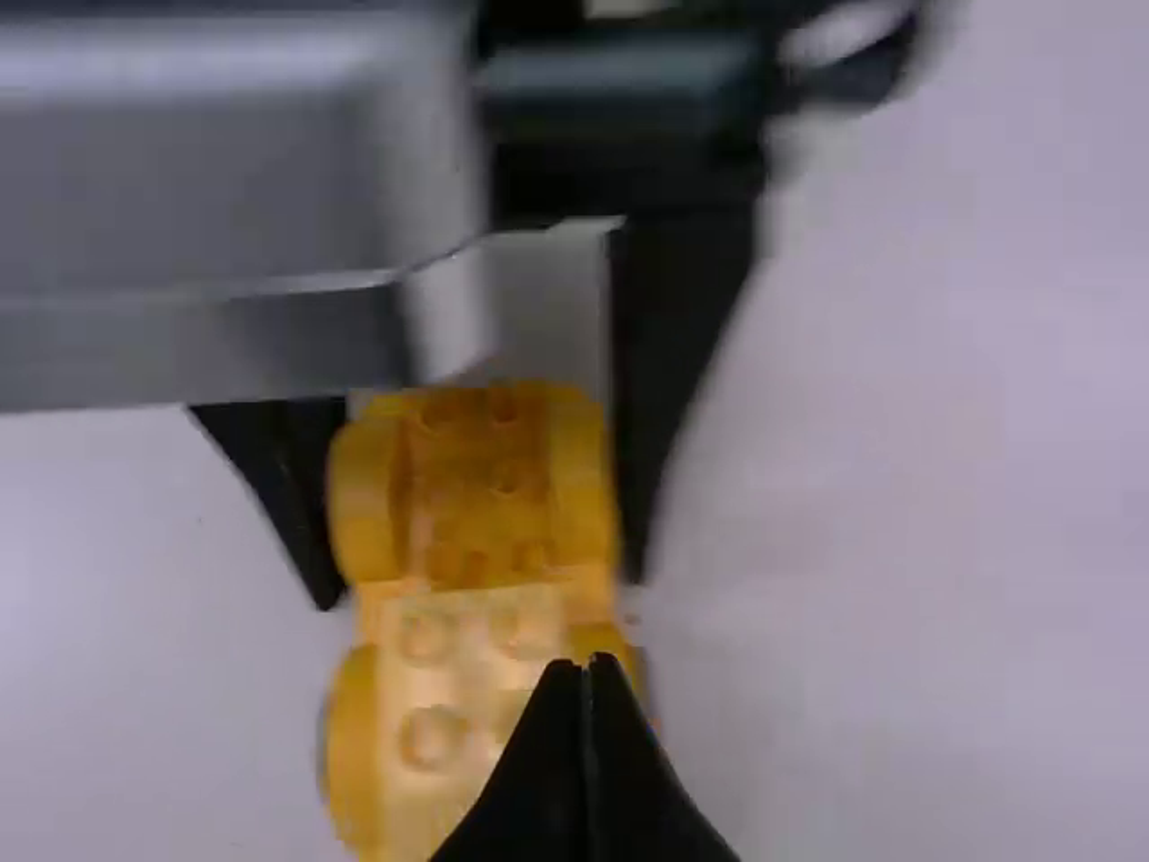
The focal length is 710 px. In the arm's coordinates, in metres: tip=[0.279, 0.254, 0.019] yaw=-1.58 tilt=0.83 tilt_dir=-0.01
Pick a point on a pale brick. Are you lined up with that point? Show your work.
Pale brick: at (440, 721)
Where the gripper would land if lowered straight down: (581, 697)
Gap right in the picture: about -0.024 m
Gap up in the picture: about -0.003 m
Picture right, in the arm's axes = (cos(yaw), sin(yaw)) = (cos(-1.58), sin(-1.58)) = (-0.009, -1.000)
Picture up, in the arm's axes = (-sin(yaw), cos(yaw)) = (1.000, -0.009)
Move = gap right * picture right + gap up * picture up = -0.024 * (-0.009, -1.000) + (-0.003) * (1.000, -0.009) = (-0.003, 0.024) m
Goal = tip + move = (0.279, 0.254) + (-0.003, 0.024) = (0.276, 0.278) m
Length of the move = sqrt((-0.003)^2 + 0.024^2) = 0.024 m
Lined up (within 0.02 m)? 0.024 >= 0.02, so no
